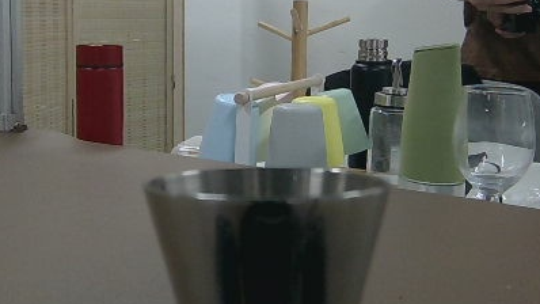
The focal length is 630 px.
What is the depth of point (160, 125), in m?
2.006
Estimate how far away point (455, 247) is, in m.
0.445
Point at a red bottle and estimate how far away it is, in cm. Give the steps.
Position in the image: (99, 60)
Edges: (76, 95), (122, 95)
Size in the image = 122 − 76 = 46 px
Real size ≈ 6.0 cm
Distance from the camera = focal length × real size / size in the image = 630 × 6.0 / 46 = 82.2 cm
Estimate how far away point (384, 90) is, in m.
0.823
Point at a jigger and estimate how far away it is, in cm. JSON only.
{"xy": [269, 246], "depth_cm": 14.3}
